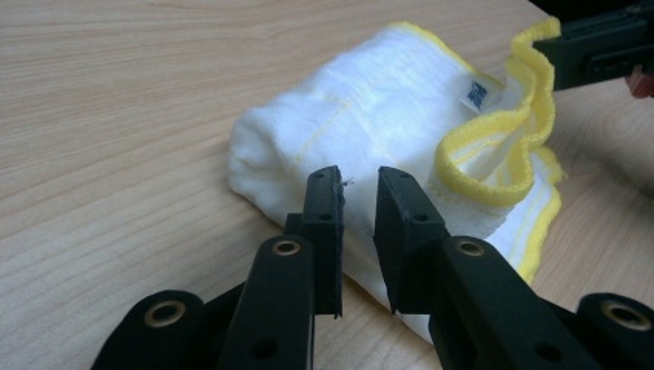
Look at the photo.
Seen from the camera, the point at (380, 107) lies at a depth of 12.9cm.
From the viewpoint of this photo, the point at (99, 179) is 12.5cm away.
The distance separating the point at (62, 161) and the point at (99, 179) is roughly 1.6cm.
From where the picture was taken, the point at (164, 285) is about 11.0cm away.
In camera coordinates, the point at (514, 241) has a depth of 11.6cm.
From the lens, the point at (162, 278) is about 11.1cm away.
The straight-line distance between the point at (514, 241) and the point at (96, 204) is 14.9cm.
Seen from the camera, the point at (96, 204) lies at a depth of 11.9cm.
